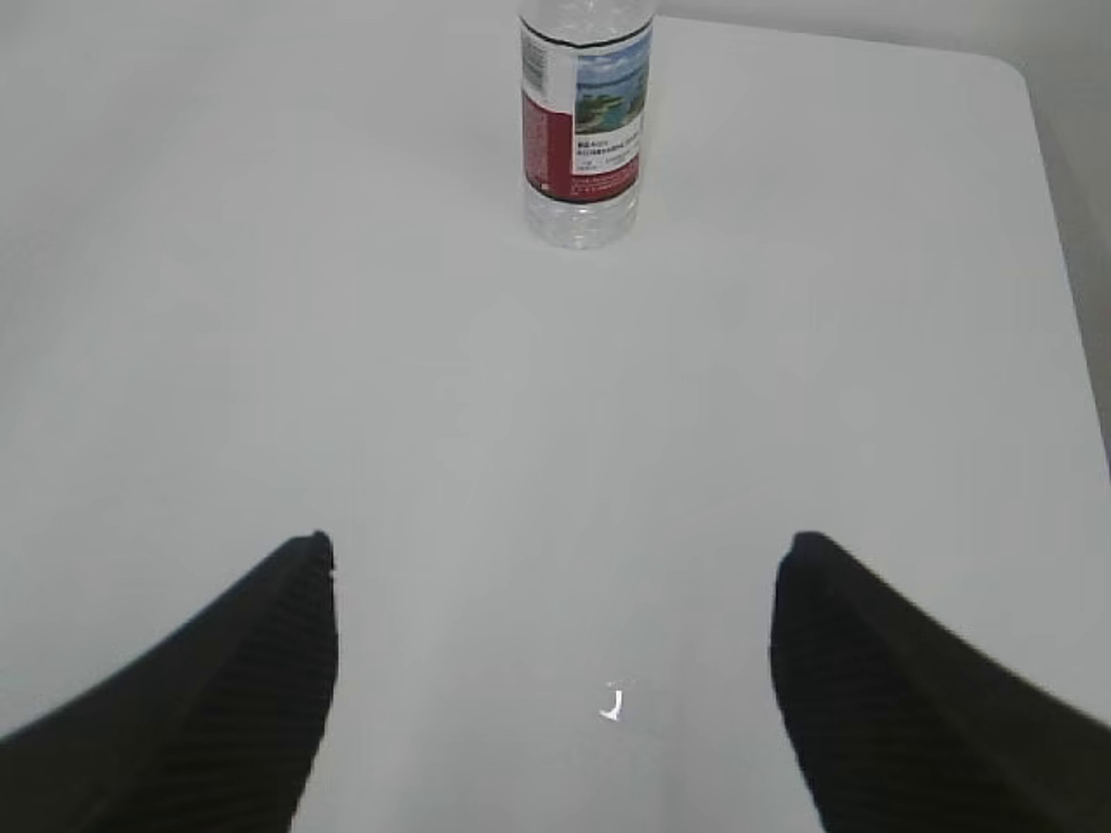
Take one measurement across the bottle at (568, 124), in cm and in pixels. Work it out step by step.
Real size ≈ 5.7 cm
Opposite edges: (523, 124), (641, 124)
Size in the image = 641 - 523 = 118 px
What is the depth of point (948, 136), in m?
0.531
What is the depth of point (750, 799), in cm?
30.2
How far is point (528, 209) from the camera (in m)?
0.463
